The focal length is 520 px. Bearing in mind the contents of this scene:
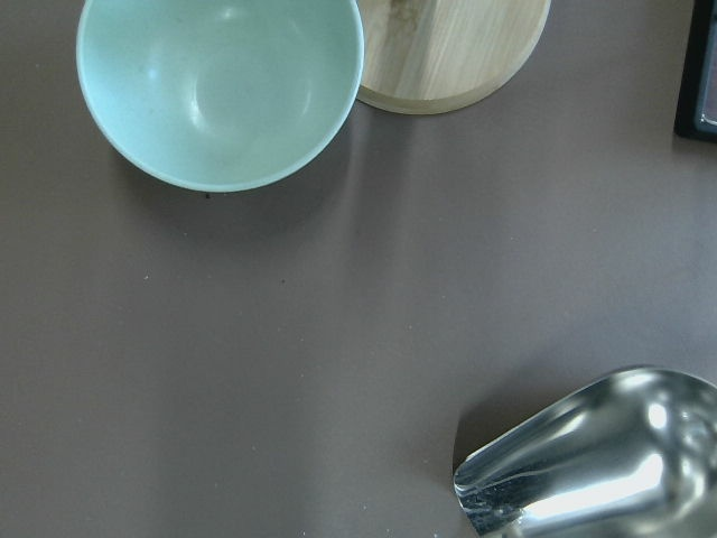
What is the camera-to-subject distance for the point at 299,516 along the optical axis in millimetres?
300

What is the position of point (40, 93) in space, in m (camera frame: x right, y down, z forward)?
(-0.186, -0.101, 0.301)

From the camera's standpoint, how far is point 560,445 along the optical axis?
0.287 metres

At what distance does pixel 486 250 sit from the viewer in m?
0.302

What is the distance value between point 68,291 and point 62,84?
0.396 ft

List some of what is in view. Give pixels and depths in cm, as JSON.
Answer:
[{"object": "metal scoop", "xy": [594, 460], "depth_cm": 28.5}]

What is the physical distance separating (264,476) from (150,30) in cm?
25.5

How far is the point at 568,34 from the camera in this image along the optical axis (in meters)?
0.304

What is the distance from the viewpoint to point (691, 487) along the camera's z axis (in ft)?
0.930

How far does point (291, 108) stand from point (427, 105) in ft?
0.253

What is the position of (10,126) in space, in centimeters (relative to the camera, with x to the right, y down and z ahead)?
(-20.3, -8.2, 30.0)

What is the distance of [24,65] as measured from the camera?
0.301 m

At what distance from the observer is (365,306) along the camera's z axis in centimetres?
30.1

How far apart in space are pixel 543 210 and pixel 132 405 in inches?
10.41

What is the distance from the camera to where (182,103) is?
291 mm
